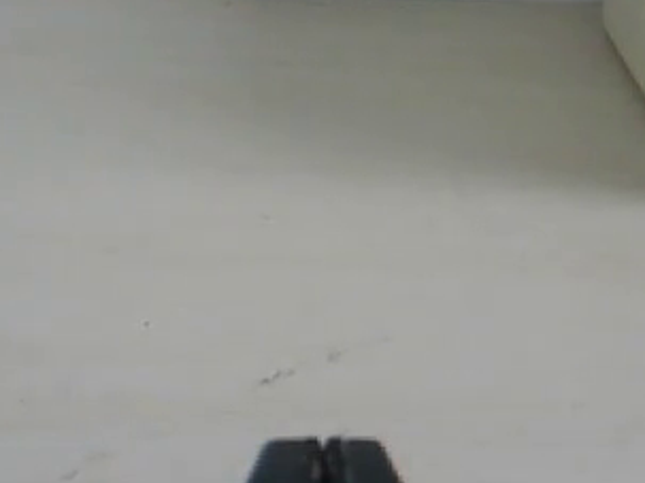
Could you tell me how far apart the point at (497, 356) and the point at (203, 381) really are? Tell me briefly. Straight line: 4.3 inches.
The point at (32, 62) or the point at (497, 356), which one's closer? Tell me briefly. The point at (497, 356) sits closer.
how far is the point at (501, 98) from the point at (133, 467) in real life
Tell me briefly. Around 12.2 inches.
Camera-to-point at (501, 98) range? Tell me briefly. 22.2 inches, roughly.
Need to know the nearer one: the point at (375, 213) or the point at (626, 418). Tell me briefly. The closer one is the point at (626, 418).
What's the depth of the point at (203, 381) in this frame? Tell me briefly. I'd say 14.8 inches.
